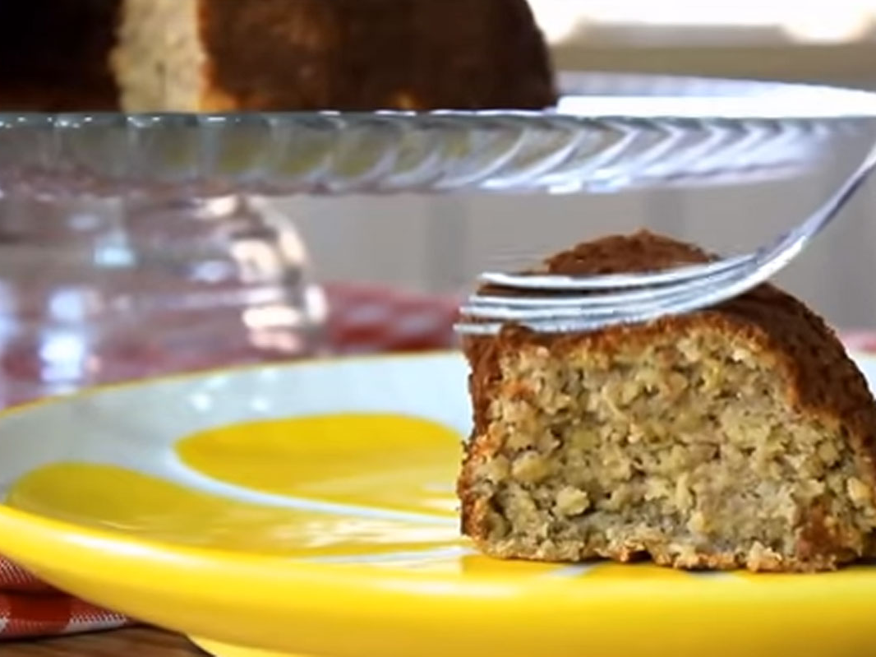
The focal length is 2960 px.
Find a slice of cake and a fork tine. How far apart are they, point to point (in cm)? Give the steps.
Slice of cake: at (680, 437), depth ≈ 50.5 cm
Fork tine: at (590, 303), depth ≈ 50.8 cm
Gap in the image plane ≈ 2.8 cm
Depth gap = 50.8 − 50.5 = 0.3 cm
Distance = √(gap in the image plane² + depth gap²) = √(2.8² + 0.3²) = 2.8 cm
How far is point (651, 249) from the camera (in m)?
0.53
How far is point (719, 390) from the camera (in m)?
0.50
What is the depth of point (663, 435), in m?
0.51
